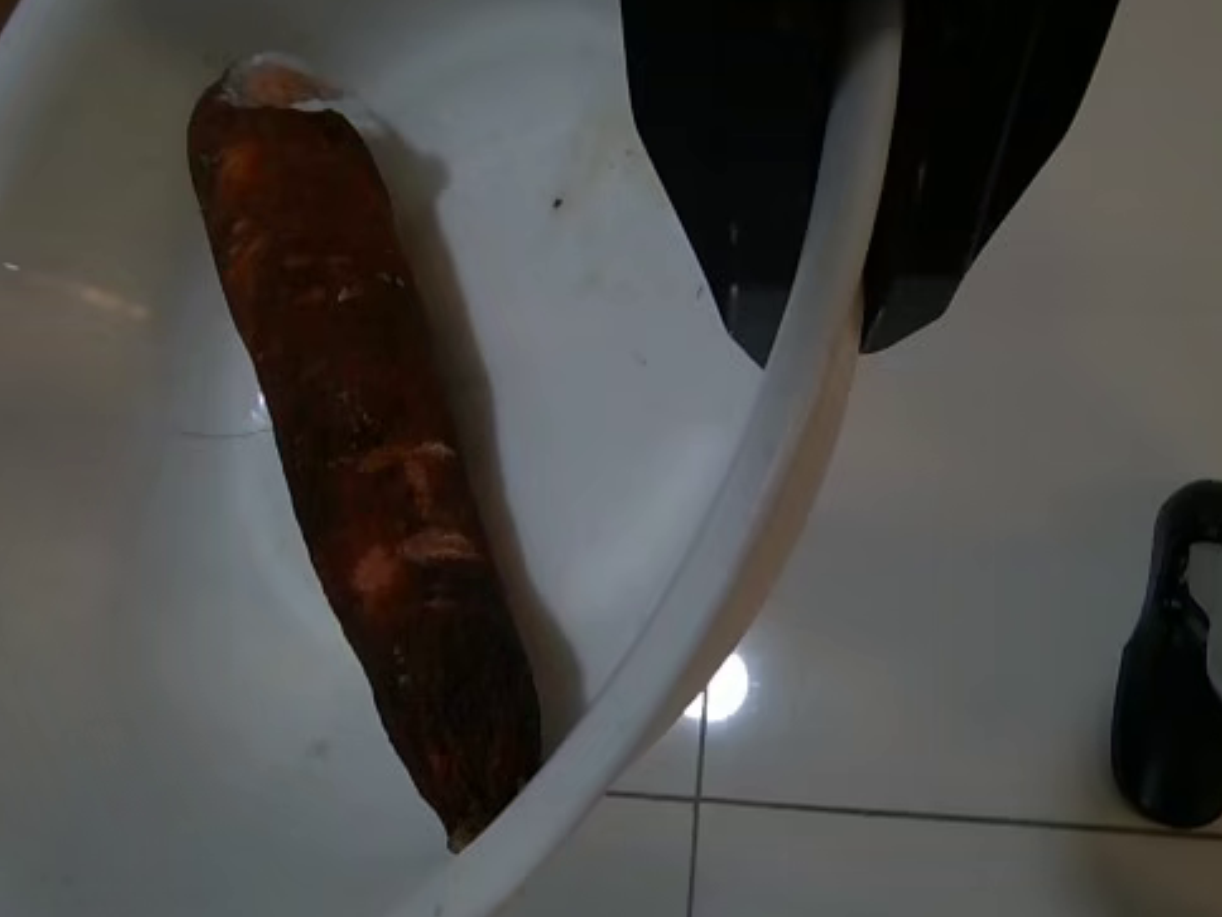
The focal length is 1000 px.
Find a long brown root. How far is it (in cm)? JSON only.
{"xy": [374, 496], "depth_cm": 12.2}
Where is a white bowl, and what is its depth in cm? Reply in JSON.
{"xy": [74, 827], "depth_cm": 13.5}
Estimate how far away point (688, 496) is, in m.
0.115
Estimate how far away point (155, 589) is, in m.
0.163
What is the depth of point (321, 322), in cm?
13.3
